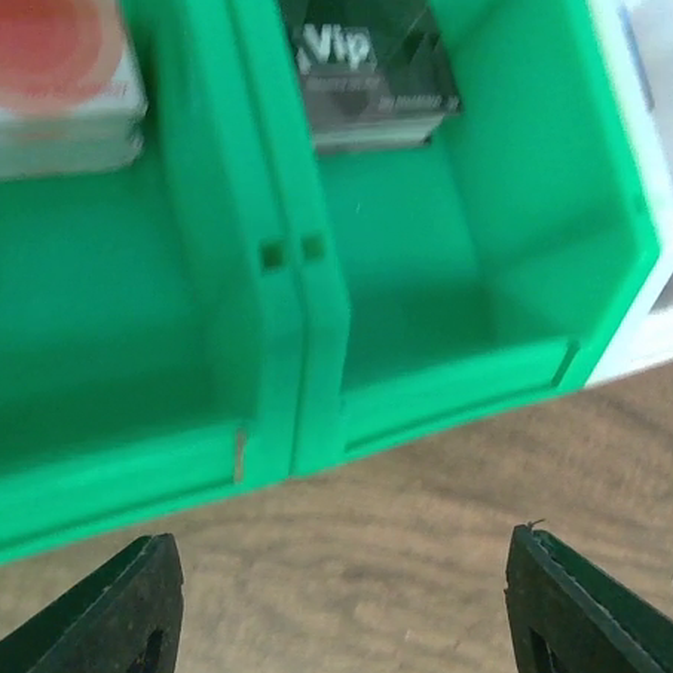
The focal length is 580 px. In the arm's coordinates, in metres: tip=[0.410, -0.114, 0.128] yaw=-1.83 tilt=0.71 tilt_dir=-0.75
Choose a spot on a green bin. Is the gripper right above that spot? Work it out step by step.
Green bin: pixel (476, 265)
Spot straight below the gripper: (221, 514)
Error right in the picture ~ 0.103 m
Error up in the picture ~ 0.098 m
Picture right, in the arm's axes = (cos(yaw), sin(yaw)) = (cos(-1.83), sin(-1.83)) = (-0.256, -0.967)
Picture up, in the arm's axes = (-sin(yaw), cos(yaw)) = (0.967, -0.256)
Move = error right * picture right + error up * picture up = 0.103 * (-0.256, -0.967) + 0.098 * (0.967, -0.256) = (0.068, -0.125) m
Target = tip + move = (0.410, -0.114) + (0.068, -0.125) = (0.478, -0.239) m
Distance to move = sqrt(0.068**2 + (-0.125)**2) = 0.142 m
Lined up (within 0.02 m)? 0.142 >= 0.02, so no
